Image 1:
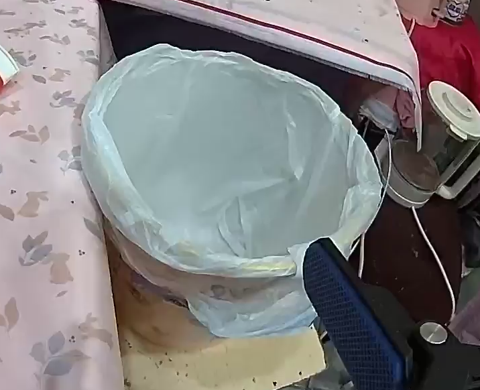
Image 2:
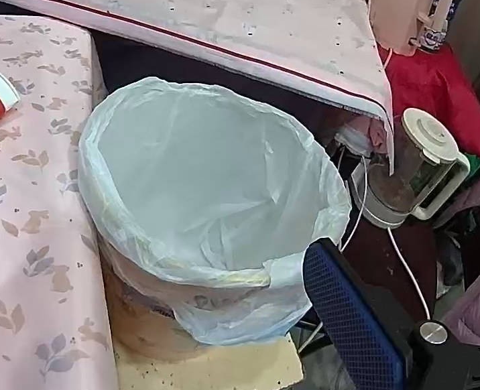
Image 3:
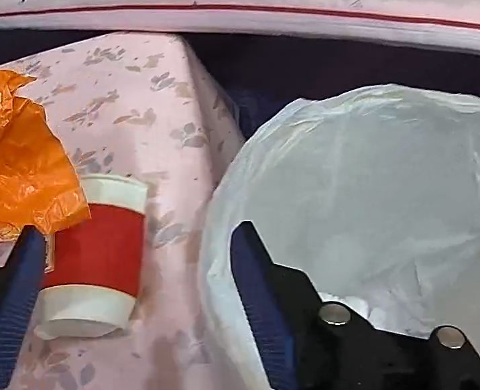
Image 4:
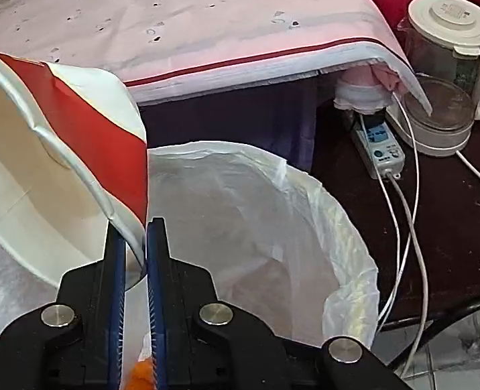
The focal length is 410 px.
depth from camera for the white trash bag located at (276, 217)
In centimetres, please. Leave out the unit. 30.3
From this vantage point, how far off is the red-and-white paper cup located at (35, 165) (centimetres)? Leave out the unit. 11.5
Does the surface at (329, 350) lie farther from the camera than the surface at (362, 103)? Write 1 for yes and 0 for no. 0
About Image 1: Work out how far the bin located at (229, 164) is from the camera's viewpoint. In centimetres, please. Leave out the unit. 50.2
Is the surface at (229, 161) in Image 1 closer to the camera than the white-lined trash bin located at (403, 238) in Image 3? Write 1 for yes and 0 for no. 0
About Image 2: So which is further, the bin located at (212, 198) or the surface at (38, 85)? bin located at (212, 198)
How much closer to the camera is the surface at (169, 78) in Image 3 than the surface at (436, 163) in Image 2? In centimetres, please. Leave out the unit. 33.1
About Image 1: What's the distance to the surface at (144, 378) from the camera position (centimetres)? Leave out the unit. 44.0
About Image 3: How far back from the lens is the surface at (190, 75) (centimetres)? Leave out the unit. 36.4
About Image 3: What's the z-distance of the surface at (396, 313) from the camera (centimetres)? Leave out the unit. 41.2
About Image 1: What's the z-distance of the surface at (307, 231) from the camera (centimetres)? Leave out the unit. 41.4
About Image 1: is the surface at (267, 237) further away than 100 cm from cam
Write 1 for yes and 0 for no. 0
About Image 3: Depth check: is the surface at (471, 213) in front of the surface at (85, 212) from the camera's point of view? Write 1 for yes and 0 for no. 0
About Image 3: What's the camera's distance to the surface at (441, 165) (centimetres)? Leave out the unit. 29.9
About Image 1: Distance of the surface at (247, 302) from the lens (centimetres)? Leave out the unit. 31.2
